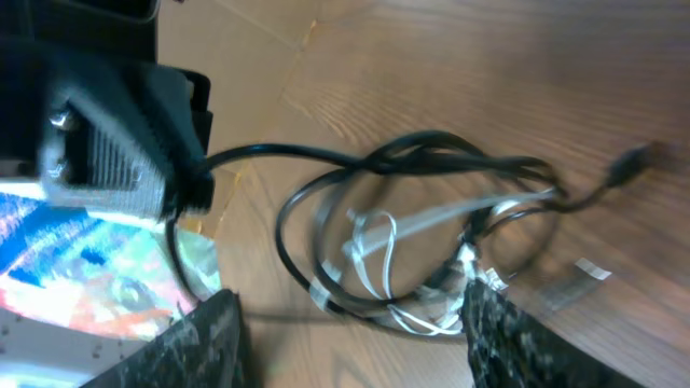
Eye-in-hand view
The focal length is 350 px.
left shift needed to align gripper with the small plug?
no

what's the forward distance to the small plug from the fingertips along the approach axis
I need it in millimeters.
about 144 mm

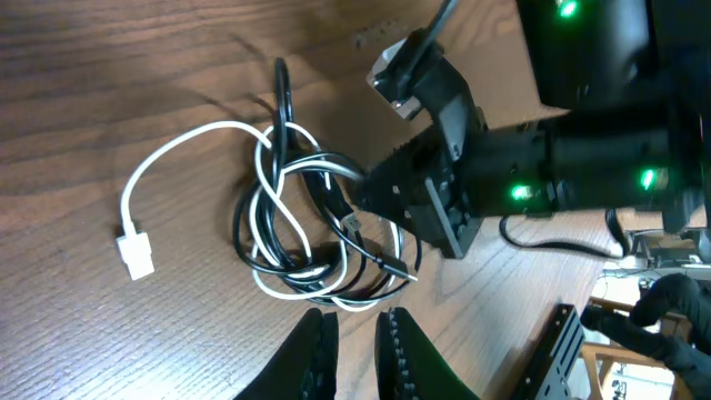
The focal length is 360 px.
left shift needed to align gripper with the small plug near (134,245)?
yes

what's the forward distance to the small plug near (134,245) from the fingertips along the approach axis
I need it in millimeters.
about 99 mm

